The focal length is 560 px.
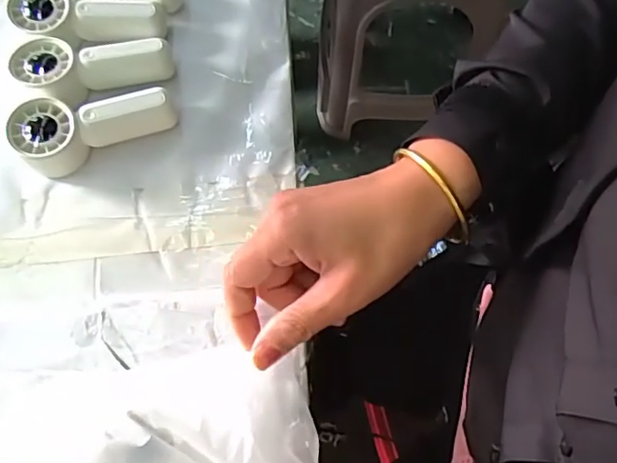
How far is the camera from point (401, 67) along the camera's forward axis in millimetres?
1276

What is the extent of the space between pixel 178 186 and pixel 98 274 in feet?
0.27

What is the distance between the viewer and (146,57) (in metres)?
0.41

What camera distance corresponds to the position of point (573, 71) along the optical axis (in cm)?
30.5

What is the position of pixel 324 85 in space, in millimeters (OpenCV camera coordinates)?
(34, -311, 1199)

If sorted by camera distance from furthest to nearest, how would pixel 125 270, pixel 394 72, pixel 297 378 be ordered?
pixel 394 72 → pixel 125 270 → pixel 297 378

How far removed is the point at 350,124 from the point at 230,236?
2.758 feet

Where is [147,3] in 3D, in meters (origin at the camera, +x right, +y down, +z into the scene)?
(-0.122, -0.173, 0.431)

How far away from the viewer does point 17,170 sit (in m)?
0.40

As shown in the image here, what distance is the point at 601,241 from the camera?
0.659 feet

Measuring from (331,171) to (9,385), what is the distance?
0.94 metres

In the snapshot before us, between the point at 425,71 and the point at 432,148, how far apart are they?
3.433ft

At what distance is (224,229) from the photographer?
0.39 metres

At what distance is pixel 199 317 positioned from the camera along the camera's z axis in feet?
1.19

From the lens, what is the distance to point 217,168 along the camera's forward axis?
0.41 m

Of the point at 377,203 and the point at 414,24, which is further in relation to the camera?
the point at 414,24

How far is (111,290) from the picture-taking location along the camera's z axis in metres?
0.37

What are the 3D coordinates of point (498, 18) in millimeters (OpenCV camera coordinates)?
(316, -354, 935)

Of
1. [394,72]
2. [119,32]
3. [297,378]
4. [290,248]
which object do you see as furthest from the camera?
[394,72]

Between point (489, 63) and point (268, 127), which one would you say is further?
point (268, 127)

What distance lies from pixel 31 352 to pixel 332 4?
1.05 metres

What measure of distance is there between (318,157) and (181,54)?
2.581 ft
